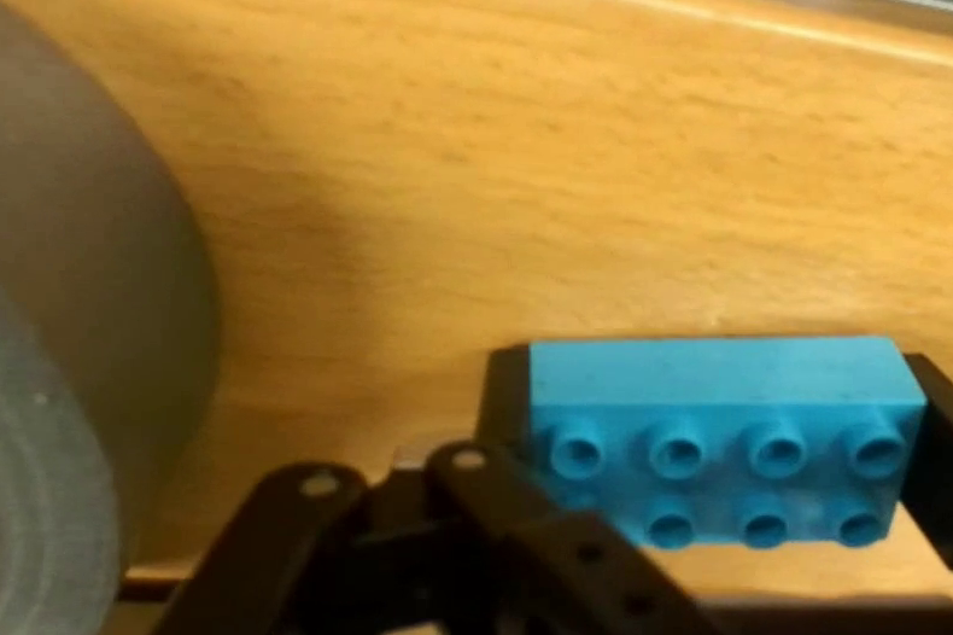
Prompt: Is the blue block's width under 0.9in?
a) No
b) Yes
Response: a) No

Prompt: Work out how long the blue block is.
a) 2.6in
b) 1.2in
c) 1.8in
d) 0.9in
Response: a) 2.6in

